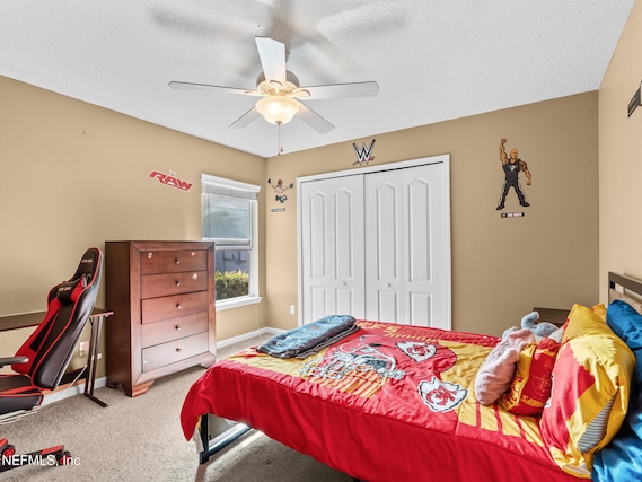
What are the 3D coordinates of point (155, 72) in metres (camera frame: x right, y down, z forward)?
(-1.27, -1.29, 2.51)

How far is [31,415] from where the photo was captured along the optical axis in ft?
8.31

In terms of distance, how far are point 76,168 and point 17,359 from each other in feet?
6.15

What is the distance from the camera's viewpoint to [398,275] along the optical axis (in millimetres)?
3846

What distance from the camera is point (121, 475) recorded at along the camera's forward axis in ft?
6.28

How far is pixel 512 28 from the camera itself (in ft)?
6.76

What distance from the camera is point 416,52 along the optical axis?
2300 millimetres

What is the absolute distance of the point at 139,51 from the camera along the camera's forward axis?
2237 millimetres

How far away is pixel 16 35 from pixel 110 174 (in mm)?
1301

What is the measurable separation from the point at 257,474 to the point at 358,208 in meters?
2.97

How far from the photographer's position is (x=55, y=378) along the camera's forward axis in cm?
186

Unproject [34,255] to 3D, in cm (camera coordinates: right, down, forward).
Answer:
(-237, 12, 270)

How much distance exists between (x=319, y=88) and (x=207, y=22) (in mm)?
762

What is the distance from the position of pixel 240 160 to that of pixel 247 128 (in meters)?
0.94

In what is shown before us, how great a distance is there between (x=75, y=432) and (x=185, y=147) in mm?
2901

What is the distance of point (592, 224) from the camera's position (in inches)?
113

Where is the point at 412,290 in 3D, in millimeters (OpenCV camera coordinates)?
(1036, 562, 3750)

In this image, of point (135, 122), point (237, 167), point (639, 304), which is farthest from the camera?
point (237, 167)

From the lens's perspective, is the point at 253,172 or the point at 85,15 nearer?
the point at 85,15

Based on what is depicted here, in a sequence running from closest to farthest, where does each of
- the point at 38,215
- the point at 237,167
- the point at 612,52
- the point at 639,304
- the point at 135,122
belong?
the point at 639,304 → the point at 612,52 → the point at 38,215 → the point at 135,122 → the point at 237,167

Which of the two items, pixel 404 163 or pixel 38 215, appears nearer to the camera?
pixel 38 215

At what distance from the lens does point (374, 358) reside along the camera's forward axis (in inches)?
80.3

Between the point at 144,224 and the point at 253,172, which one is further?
the point at 253,172
